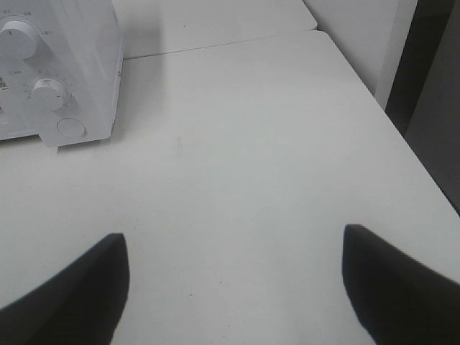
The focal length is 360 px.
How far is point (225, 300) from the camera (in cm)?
36.4
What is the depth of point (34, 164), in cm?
52.5
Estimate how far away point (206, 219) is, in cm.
43.2
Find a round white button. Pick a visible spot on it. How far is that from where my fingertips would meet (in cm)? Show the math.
Where the fingertips would meet: pixel (230, 253), depth ≈ 12.0 cm
Round white button: pixel (19, 39), depth ≈ 38.9 cm
Forward = object depth − fingertip depth = 38.9 − 12.0 = 26.9 cm
Right of the fingertips ≈ -22.5 cm
Down from the fingertips ≈ -16.1 cm
Straight-line distance = √(forward² + right² + down²) = √(26.9² + (-22.5)² + (-16.1)²) = 38.6 cm
